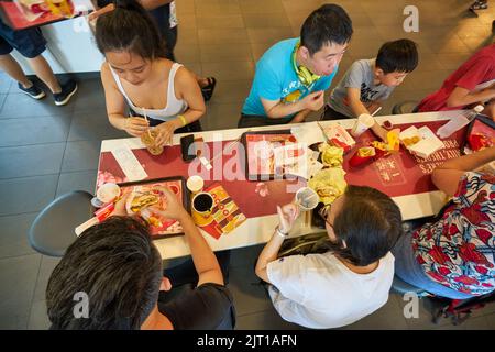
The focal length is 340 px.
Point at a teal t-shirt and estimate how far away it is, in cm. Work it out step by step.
Pixel: (279, 79)
Edges: (242, 107), (338, 67)
Apparent size = √((338 - 242)² + (107 - 67)²) = 104 px
Real size ≈ 54.2 cm
Distance from the camera = focal length · real size / apparent size = 340 · 54.2 / 104 = 177.2 cm
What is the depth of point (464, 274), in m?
1.37
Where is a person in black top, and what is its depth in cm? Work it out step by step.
Pixel: (134, 281)
Edges: (51, 276), (222, 283)
Apparent size = √((222 - 51)² + (283 - 276)²) = 171 px
Real size ≈ 47.0 cm
Distance from the camera = focal length · real size / apparent size = 340 · 47.0 / 171 = 93.5 cm
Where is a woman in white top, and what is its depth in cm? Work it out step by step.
Pixel: (338, 263)
Edges: (281, 315), (396, 205)
Apparent size = √((396 - 281)² + (315 - 205)²) = 159 px
Real size ≈ 58.7 cm
Distance from the camera = focal length · real size / apparent size = 340 · 58.7 / 159 = 125.5 cm
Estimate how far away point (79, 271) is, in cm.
88.5
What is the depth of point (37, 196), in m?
2.30
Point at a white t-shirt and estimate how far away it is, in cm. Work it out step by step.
Pixel: (327, 289)
Edges: (270, 289), (389, 288)
Apparent size = √((389 - 270)² + (289 - 288)²) = 119 px
Real size ≈ 45.1 cm
Distance from the camera = focal length · real size / apparent size = 340 · 45.1 / 119 = 128.9 cm
